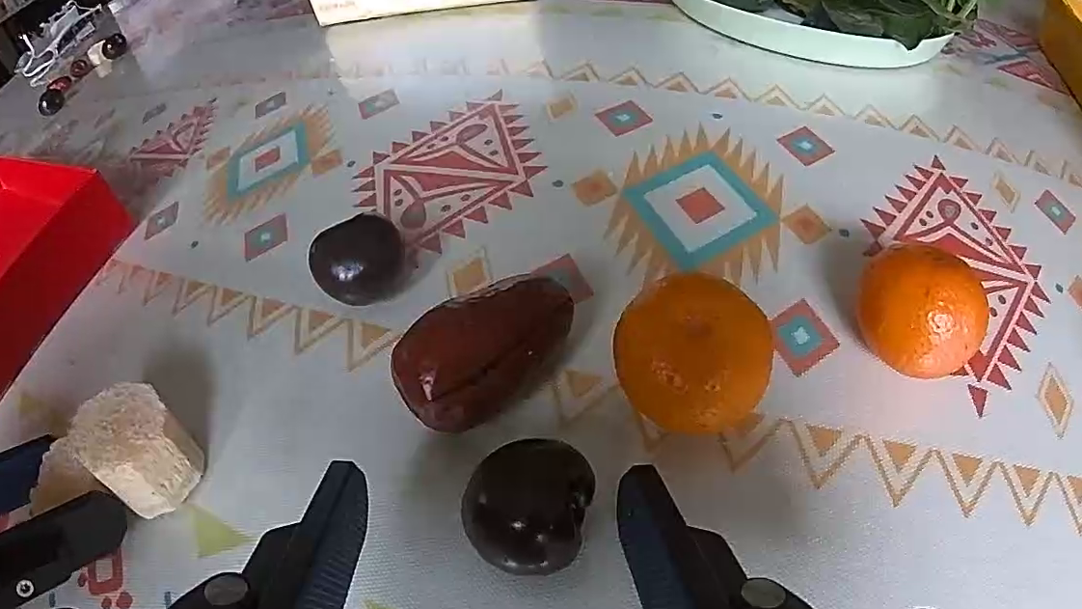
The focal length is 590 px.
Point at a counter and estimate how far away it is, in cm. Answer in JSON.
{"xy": [836, 555], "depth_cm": 10.6}
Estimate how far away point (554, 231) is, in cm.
18.1
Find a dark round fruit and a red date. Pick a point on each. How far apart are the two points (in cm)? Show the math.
Dark round fruit: pixel (527, 504), depth ≈ 10.9 cm
Red date: pixel (479, 352), depth ≈ 12.6 cm
Gap across the image ≈ 3.0 cm
Depth gap = 12.6 − 10.9 = 1.7 cm
Total distance = √(gap across the image² + depth gap²) = √(3.0² + 1.7²) = 3.4 cm
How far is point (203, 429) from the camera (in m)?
0.16
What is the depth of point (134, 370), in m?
0.18
